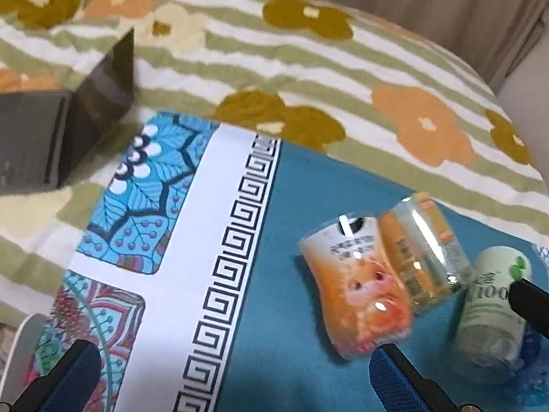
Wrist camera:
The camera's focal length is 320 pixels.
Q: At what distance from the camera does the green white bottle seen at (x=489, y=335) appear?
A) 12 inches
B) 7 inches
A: B) 7 inches
